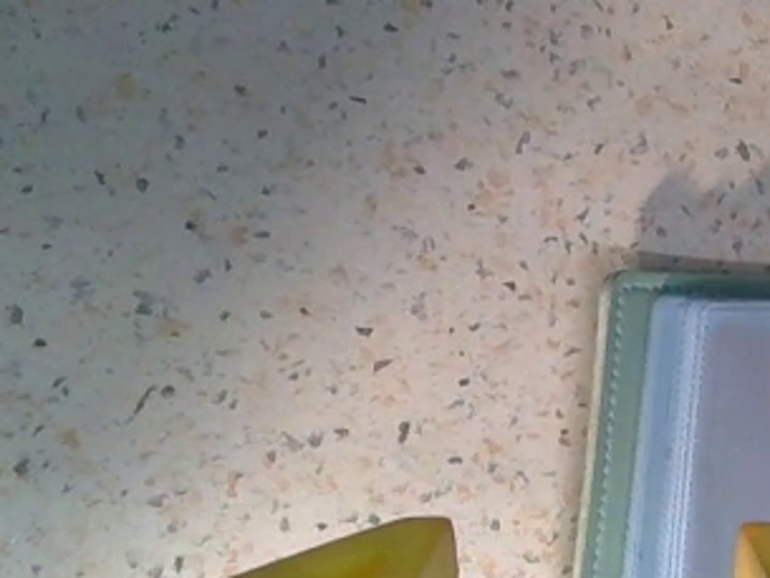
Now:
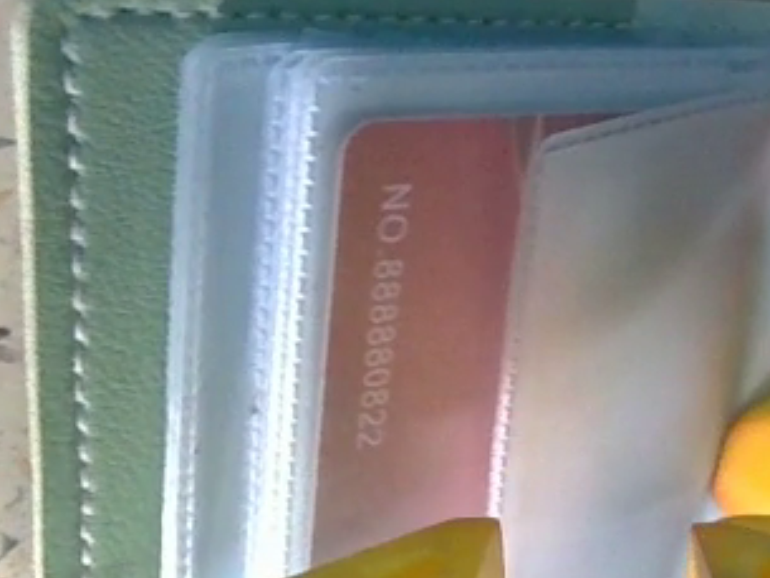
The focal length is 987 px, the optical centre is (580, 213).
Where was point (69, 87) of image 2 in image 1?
[619, 314]
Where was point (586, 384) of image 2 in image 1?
out of view
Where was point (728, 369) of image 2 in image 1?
out of view
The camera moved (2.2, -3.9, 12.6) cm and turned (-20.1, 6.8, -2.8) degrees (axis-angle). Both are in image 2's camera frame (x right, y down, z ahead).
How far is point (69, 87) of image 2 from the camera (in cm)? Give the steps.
Same point in image 1: (619, 314)
Lens distortion: small
Without the rotation = (619, 314) rotated by (20.1, -6.8, 2.8) degrees = (504, -39)
Parallax in x = 504 - 69 = 435 px
Pixels from centre = 504 - 580 = -76 px
Depth = (focal length * move right - pixels from centre * move ahead) / parallax = (987 * 2.2 - (-76) * 12.6) / 435 = (2171.4 - (-957.6)) / 435 = 3129 / 435 = 7.2 cm
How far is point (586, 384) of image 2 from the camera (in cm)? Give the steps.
Same point in image 1: out of view, so can't triangulate
Estimated depth: about 11.1 cm
